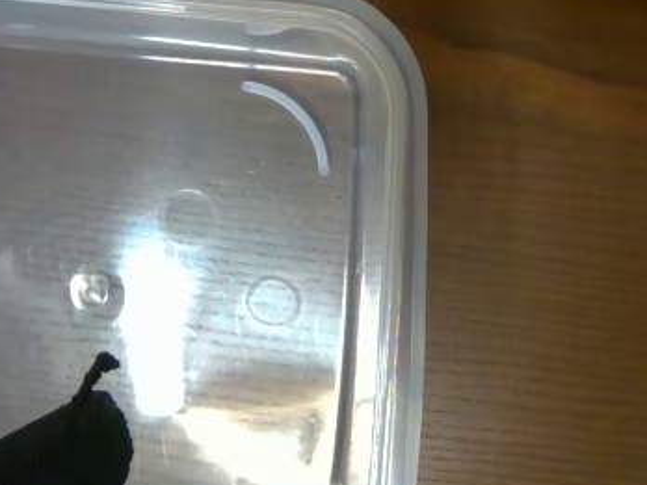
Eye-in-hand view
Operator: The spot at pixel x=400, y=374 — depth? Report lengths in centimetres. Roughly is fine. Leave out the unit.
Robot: 22
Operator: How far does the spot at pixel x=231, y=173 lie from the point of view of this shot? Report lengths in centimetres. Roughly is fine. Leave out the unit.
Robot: 20
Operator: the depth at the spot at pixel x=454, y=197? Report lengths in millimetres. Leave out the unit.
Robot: 201
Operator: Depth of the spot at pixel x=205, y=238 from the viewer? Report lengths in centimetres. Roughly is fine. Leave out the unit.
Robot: 21
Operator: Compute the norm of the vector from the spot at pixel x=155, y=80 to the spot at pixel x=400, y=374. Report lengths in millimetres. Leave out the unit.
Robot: 130
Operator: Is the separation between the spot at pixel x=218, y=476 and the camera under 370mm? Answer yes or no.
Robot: Yes
